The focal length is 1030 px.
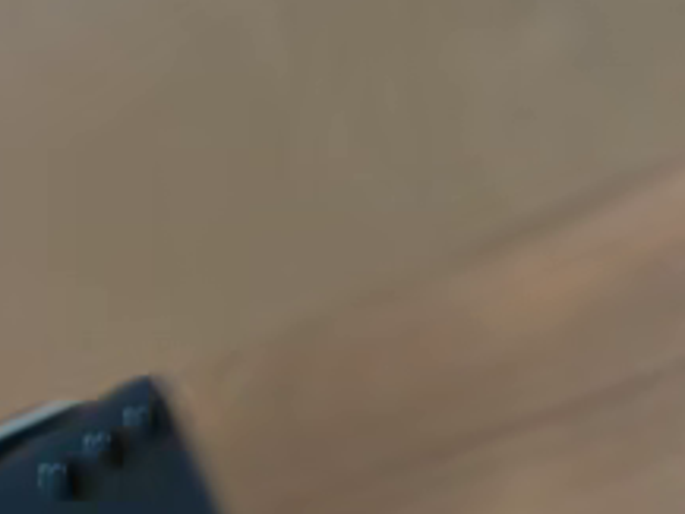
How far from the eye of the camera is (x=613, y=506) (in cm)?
44.0

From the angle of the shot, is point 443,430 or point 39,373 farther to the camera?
point 39,373

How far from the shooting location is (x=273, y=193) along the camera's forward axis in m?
0.686

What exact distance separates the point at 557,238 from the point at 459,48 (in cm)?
12.8

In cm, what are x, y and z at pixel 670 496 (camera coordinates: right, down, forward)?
(14.1, 10.3, 42.2)

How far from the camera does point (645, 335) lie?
50.3cm

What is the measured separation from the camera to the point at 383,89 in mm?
615

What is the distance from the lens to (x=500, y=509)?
0.485 meters

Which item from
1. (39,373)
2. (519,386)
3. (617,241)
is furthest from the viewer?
(39,373)

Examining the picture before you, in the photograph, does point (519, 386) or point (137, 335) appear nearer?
point (519, 386)

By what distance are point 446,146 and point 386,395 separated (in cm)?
15.6

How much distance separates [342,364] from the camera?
26.58 inches

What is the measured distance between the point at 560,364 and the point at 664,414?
81mm

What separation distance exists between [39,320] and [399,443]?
0.374 m

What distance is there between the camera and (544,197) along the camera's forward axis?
0.633m

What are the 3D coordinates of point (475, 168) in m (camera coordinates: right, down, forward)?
(0.083, -0.054, 0.632)

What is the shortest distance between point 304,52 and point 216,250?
180 mm

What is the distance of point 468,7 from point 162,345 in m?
0.381

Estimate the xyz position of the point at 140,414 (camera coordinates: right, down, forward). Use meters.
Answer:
(-0.057, 0.046, 0.299)

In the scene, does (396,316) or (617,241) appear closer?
(617,241)

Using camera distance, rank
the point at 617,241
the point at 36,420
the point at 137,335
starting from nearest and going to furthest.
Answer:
the point at 36,420, the point at 617,241, the point at 137,335

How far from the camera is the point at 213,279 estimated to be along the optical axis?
0.750 metres

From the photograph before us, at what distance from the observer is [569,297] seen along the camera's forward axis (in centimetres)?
56.8
